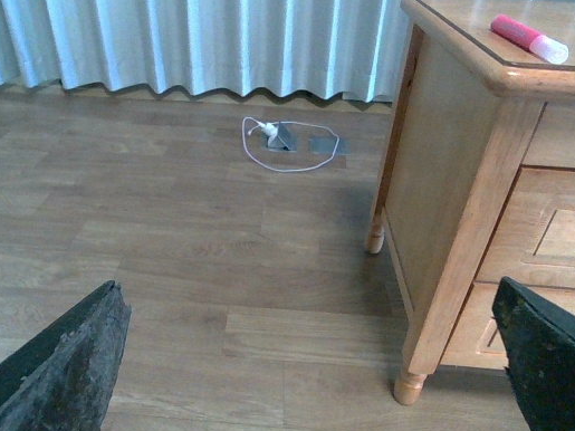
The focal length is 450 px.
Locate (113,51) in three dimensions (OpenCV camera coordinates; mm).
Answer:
(-635, -597, 1576)

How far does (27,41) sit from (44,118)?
0.336 meters

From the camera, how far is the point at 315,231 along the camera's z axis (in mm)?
1047

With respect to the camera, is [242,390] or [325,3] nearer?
[242,390]

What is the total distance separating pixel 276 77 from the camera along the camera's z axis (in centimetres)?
164.3

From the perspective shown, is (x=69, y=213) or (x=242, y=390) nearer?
(x=242, y=390)

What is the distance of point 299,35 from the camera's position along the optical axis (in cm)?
157.4

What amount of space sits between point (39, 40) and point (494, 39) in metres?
1.640

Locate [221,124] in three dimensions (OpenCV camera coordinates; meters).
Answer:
(-0.226, -0.311, 1.508)

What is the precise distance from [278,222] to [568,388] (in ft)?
3.238

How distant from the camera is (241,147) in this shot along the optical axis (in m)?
1.375

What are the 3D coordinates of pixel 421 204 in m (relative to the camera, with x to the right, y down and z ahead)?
(0.187, -0.015, 0.637)

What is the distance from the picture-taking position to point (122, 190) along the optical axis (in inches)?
44.37

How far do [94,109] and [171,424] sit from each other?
1.244m

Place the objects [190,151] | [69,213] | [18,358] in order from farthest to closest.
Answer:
[190,151] > [69,213] > [18,358]

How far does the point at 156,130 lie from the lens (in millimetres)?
1438

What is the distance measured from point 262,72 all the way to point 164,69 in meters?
0.367

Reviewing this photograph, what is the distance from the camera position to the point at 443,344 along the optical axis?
0.589 meters

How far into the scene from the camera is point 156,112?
1.558 m

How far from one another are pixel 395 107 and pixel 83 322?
766mm

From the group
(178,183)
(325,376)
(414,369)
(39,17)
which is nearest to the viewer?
(414,369)

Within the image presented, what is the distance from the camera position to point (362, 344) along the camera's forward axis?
2.568ft

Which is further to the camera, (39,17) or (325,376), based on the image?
(39,17)
